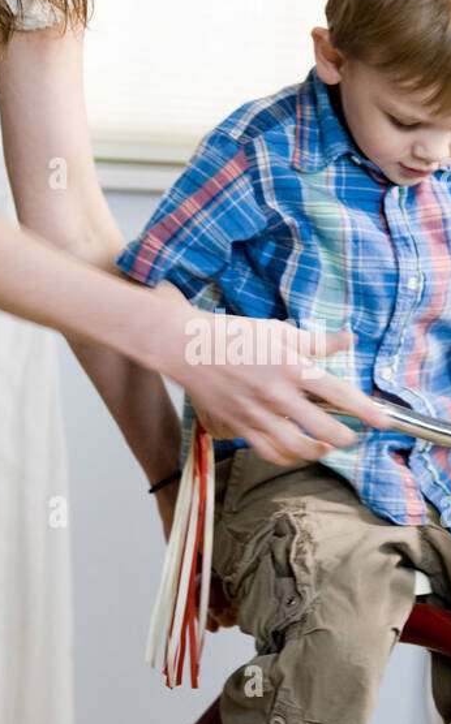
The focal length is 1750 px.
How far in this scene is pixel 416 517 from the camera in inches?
59.0

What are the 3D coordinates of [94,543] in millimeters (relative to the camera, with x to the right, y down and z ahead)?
(-180, 250, 2398)

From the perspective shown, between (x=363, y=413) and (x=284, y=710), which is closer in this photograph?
(x=363, y=413)

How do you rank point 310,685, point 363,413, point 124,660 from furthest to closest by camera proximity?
1. point 124,660
2. point 310,685
3. point 363,413

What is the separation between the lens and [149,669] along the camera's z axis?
240 cm

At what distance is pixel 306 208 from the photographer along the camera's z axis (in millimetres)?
1553

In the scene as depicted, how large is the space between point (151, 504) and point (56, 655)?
25cm

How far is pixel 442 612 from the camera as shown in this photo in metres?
1.46

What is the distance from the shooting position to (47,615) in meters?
2.32

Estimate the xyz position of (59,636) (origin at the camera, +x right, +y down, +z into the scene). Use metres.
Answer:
(-0.22, 0.37, 2.33)

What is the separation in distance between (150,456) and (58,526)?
762 mm

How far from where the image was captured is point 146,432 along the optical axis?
1.60 metres

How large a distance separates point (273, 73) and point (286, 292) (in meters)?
0.93

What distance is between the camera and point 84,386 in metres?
2.39

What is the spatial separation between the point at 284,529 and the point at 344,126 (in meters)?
0.38

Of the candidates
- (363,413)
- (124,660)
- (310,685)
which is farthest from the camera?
(124,660)

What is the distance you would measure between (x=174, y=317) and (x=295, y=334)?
8cm

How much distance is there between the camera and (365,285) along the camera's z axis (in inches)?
60.9

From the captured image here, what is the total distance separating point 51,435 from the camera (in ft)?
7.66

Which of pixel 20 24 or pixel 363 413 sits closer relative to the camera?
pixel 363 413

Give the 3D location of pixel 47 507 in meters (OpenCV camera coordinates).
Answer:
(-0.24, 0.19, 2.33)

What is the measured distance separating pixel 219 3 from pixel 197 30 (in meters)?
0.05
